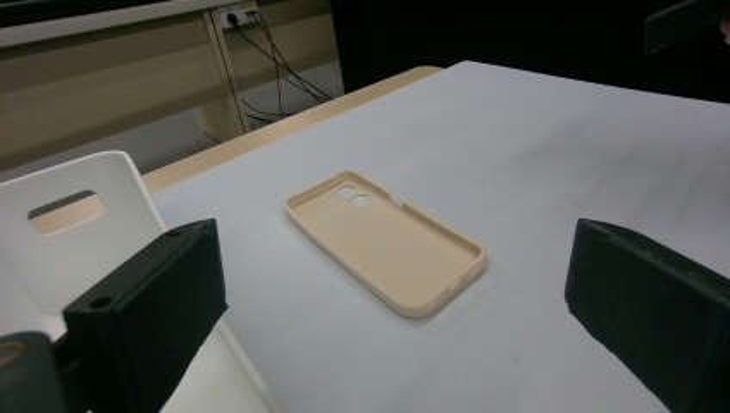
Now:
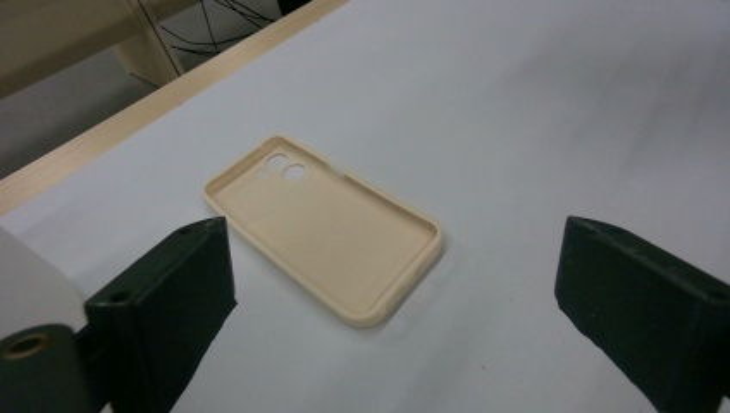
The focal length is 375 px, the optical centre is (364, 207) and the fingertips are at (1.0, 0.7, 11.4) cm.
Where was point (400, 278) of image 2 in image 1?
[446, 283]
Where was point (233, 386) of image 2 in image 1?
[298, 351]
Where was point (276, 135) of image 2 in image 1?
[347, 170]
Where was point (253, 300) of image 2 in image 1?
[319, 288]
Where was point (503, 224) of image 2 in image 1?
[538, 255]
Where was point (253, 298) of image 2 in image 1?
[319, 287]
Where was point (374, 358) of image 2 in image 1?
[421, 342]
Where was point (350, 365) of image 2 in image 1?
[399, 345]
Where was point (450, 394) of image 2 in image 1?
[486, 379]
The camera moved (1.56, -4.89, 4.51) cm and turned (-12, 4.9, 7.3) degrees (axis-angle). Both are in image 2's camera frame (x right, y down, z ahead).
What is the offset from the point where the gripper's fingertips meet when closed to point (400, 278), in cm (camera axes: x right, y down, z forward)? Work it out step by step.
In image 1: (446, 283)
Lens distortion: small
Without the rotation = (446, 283) rotated by (12, -4.9, -7.3) degrees = (416, 194)
Disparity in y = 194 - 278 = -84 px
Pixels from centre = 194 - 207 = -13 px
Depth = (focal length * move down - pixels from centre * move ahead) / disparity = (375 * (-4.89) - (-13) * 4.51) / (-84) = (-1833.75 - (-58.63)) / (-84) = -1775.12 / (-84) = 21.1 cm
Right of the camera = (x - centre x) * depth / focal length = (400 - 364) * 21.1 / 375 = 2.0 cm
Down from the camera = (y - centre y) * depth / focal length = (278 - 207) * 21.1 / 375 = 4.0 cm
Offset = (right, down, depth) - fingertips = (2.0, 4.0, 21.1) - (1.0, 0.7, 11.4) = (1.0, 3.3, 9.7) cm
Between the fingers? no
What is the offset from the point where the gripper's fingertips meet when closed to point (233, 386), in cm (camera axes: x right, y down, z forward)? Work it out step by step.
In image 1: (298, 351)
Lens distortion: small
Without the rotation = (298, 351) rotated by (12, -4.9, -7.3) degrees = (282, 277)
Disparity in y = 277 - 386 = -109 px
Pixels from centre = 277 - 207 = 70 px
Depth = (focal length * move down - pixels from centre * move ahead) / disparity = (375 * (-4.89) - 70 * 4.51) / (-109) = (-1833.75 - 315.7) / (-109) = -2149.45 / (-109) = 19.7 cm
Right of the camera ≈ -7.0 cm
Down from the camera ≈ 9.5 cm
Offset = (right, down, depth) - fingertips = (-7.0, 9.5, 19.7) - (1.0, 0.7, 11.4) = (-8.0, 8.8, 8.3) cm
Between the fingers? no
